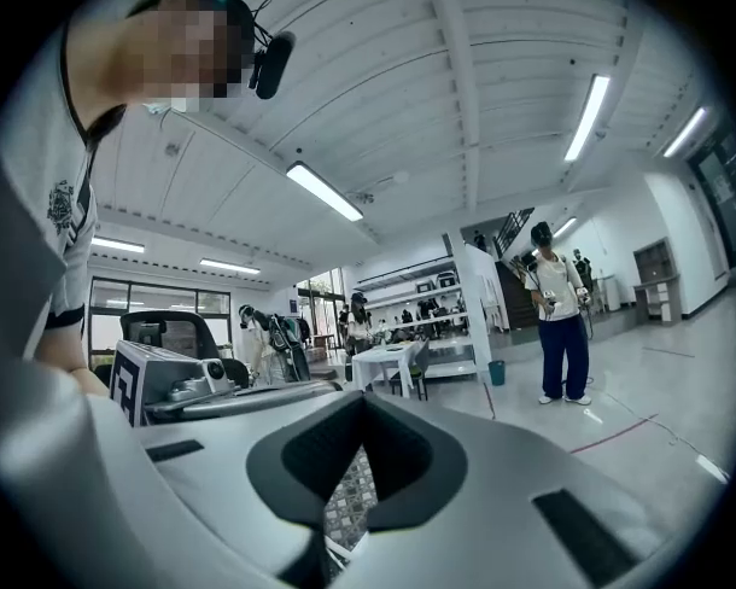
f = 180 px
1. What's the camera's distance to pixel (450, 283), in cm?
I'd say 228.1 centimeters.
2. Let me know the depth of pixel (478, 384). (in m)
1.750 meters from the camera.
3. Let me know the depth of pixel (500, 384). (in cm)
About 156.7 centimeters from the camera.
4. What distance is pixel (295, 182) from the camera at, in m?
1.653 meters.
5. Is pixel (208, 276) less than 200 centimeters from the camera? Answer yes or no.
No.
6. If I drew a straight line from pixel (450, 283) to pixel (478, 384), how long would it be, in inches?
Approximately 50.8 inches.
